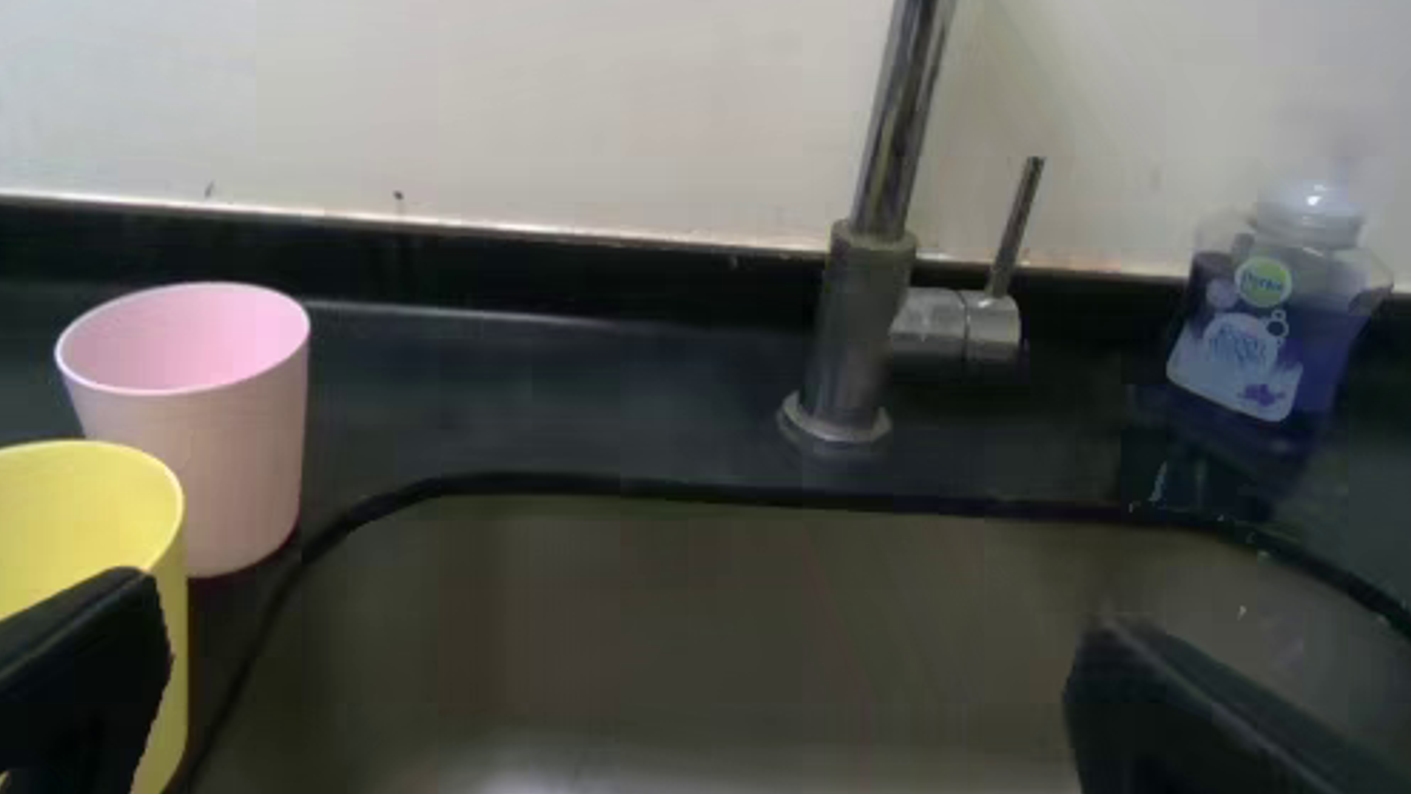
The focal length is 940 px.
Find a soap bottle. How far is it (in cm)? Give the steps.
Pixel: (1287, 291)
Edges: (1209, 431), (1331, 183)
Size in the image = sqrt((1331 - 1209)**2 + (431 - 183)**2) = 276 px
True size ~ 12.6 cm
Distance = focal length * true size / size in the image = 940 * 12.6 / 276 = 42.9 cm
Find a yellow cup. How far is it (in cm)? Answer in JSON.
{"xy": [35, 516], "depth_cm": 24.6}
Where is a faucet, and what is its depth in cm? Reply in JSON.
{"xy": [957, 328], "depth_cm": 40.7}
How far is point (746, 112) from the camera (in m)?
0.468
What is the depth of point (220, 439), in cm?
28.7
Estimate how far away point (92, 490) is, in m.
0.249
